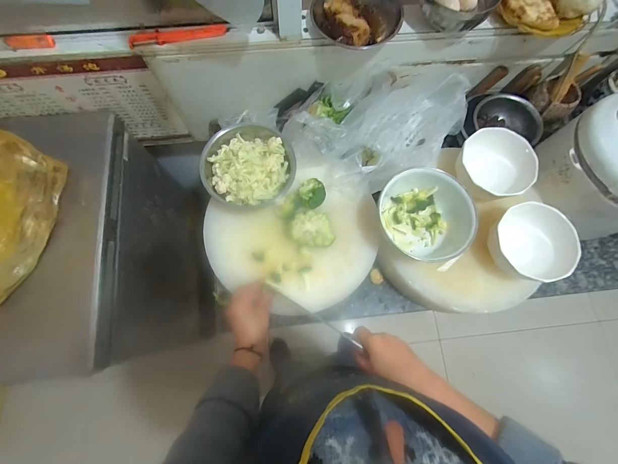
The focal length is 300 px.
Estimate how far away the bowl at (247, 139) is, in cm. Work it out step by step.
Opposite edges: (199, 166), (296, 166)
Real span ≈ 19.9 cm
Span in pixels = 296 − 199 = 97 px
Depth = focal length × real span / span in pixels = 300 × 19.9 / 97 = 61.5 cm
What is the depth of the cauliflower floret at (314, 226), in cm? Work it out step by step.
Opposite edges: (288, 229), (332, 229)
Real span ≈ 9.0 cm
Span in pixels = 332 − 288 = 44 px
Depth = focal length × real span / span in pixels = 300 × 9.0 / 44 = 61.4 cm
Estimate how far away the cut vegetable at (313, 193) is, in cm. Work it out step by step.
Opposite edges: (312, 178), (312, 209)
Real span ≈ 6.7 cm
Span in pixels = 209 − 178 = 31 px
Depth = focal length × real span / span in pixels = 300 × 6.7 / 31 = 64.8 cm
